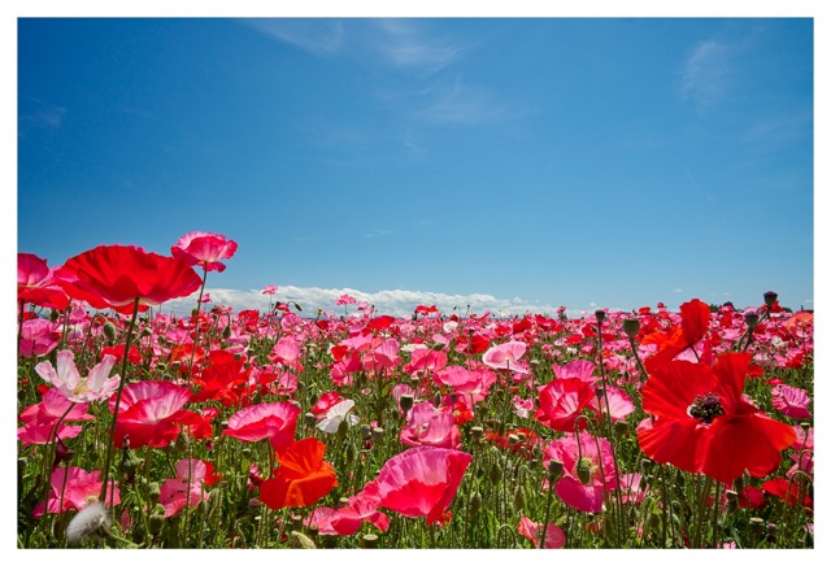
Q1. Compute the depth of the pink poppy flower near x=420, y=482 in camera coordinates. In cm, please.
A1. about 33.2 centimetres

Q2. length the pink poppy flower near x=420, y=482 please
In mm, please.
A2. about 58 millimetres

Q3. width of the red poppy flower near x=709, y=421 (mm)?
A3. about 79 millimetres

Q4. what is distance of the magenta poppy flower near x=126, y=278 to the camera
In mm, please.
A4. about 370 millimetres

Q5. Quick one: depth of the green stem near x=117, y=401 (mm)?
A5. about 360 millimetres

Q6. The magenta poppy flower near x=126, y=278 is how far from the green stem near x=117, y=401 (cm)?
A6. about 6.8 centimetres

